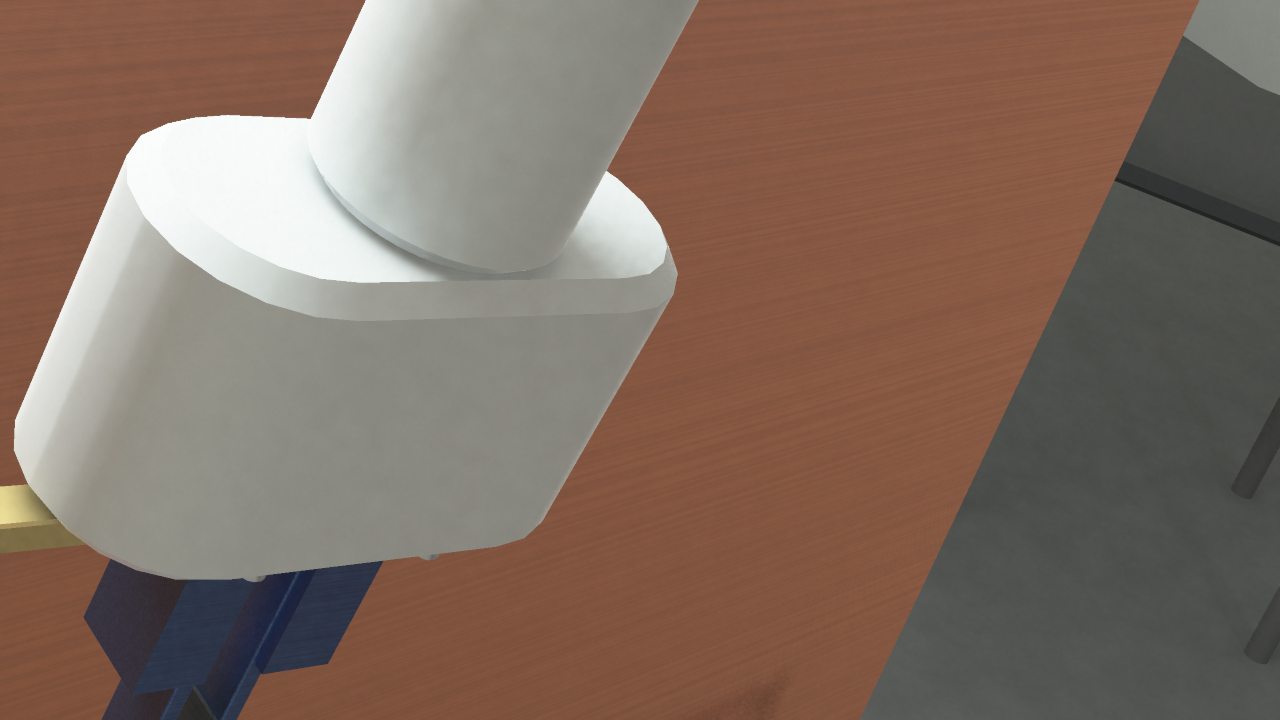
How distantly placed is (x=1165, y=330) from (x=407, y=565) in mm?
2682

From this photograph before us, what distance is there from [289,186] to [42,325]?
166 mm

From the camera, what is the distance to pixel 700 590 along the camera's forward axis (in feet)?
2.562

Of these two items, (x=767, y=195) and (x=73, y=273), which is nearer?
(x=73, y=273)

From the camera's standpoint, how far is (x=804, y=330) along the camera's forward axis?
2.406 ft

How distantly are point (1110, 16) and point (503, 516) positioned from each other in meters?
0.452

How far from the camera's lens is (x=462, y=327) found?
336mm

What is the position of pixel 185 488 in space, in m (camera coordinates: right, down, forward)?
(-0.063, 0.018, 0.331)

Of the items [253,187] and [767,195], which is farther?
[767,195]

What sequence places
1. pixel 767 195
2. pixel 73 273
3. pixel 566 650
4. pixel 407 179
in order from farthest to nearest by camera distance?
pixel 566 650, pixel 767 195, pixel 73 273, pixel 407 179

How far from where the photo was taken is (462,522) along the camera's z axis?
1.217 ft

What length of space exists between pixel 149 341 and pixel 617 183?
91 mm

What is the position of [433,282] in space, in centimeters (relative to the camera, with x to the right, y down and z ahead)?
(-2.9, -1.1, 33.2)

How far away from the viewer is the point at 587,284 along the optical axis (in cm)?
35.3

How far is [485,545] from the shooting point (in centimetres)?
38.0

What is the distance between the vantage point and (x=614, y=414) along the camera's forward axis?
0.675m

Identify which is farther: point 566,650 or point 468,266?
point 566,650

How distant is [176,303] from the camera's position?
0.318 metres

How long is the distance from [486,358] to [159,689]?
0.273 feet

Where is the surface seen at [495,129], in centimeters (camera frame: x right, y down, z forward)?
(-2.0, -3.1, 32.1)

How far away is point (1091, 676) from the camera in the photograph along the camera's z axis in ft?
7.701

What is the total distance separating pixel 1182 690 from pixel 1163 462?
0.507 meters

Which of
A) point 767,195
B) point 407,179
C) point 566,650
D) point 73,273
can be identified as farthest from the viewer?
point 566,650
